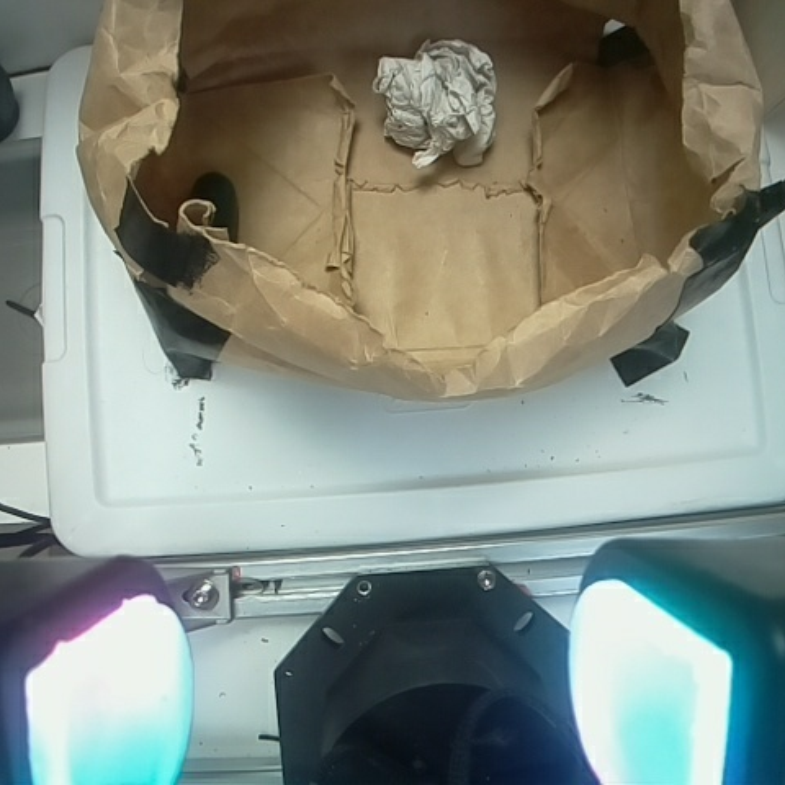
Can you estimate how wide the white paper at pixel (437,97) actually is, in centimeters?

5.6 centimeters

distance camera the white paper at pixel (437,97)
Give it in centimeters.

26.0 centimeters

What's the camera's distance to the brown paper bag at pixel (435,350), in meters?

0.284 meters

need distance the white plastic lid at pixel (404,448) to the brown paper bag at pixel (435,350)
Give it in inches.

2.1 inches

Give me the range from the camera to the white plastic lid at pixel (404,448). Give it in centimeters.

28.6 centimeters

